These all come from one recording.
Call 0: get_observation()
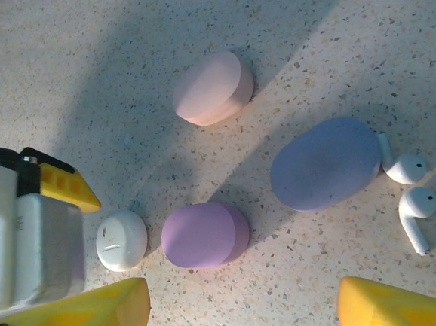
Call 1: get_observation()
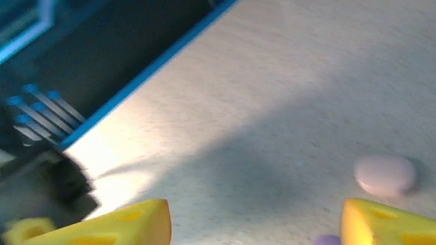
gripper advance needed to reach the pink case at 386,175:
19.4 centimetres
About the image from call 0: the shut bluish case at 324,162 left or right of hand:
Right
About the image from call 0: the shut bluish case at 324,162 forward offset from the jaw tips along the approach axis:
7.1 centimetres
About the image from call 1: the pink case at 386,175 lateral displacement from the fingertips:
13.8 centimetres to the right
